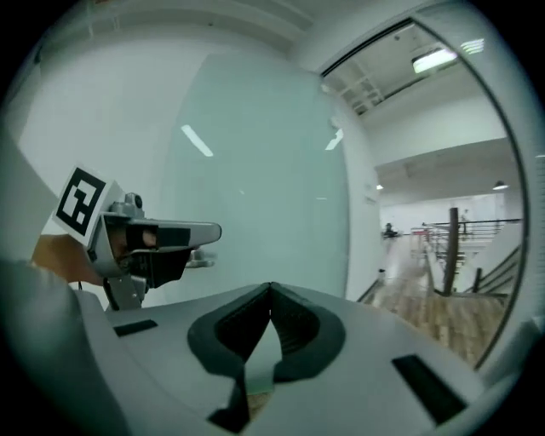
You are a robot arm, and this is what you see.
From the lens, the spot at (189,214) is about 47 cm away.
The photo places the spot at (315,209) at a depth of 84 cm.
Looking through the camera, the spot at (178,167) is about 44 cm away.
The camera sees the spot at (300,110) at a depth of 89 cm.
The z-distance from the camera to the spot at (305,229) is 81 cm.
